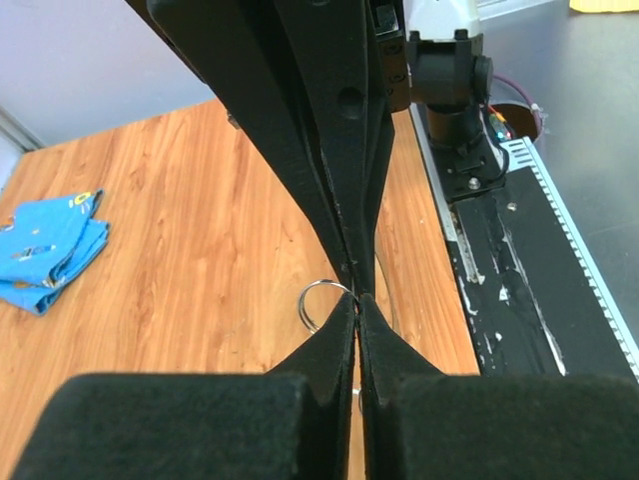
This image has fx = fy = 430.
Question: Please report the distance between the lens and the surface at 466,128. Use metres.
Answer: 0.488

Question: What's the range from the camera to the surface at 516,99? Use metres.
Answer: 0.548

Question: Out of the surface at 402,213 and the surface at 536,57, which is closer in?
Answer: surface at 402,213

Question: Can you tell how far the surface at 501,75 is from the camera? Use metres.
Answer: 0.583

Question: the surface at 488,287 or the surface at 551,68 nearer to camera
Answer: surface at 488,287

